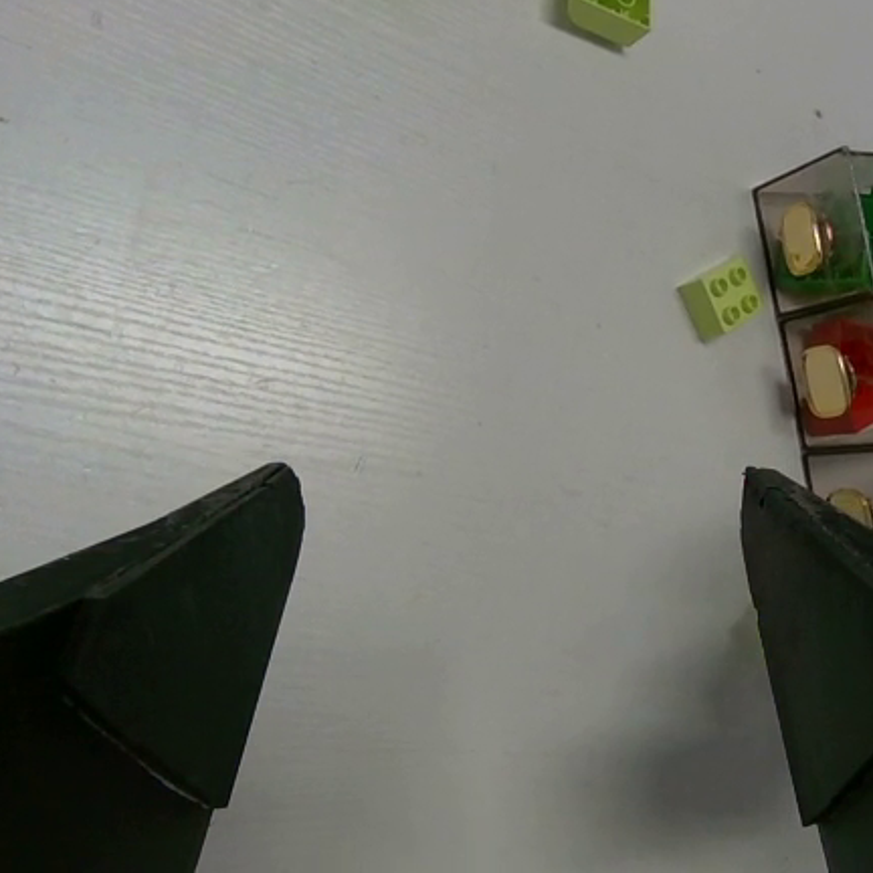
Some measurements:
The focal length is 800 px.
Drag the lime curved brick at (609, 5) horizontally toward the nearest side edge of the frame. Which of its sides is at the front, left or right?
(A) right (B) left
A
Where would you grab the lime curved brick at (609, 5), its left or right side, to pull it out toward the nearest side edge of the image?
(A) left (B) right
B
